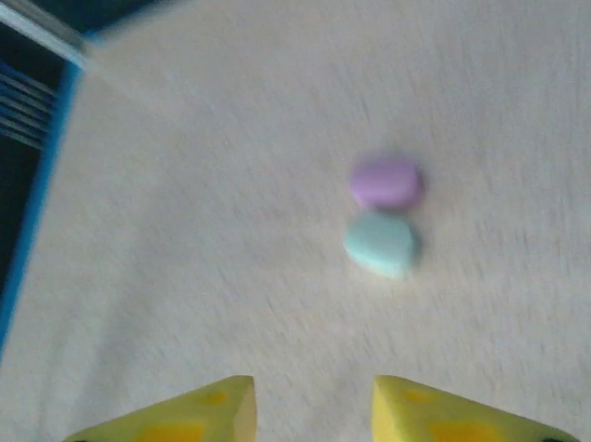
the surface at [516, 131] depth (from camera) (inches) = 12.2
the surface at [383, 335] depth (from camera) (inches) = 12.7
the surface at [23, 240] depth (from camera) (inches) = 29.4
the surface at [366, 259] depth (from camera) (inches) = 12.7
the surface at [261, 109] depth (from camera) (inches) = 18.9
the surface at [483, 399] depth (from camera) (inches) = 10.6
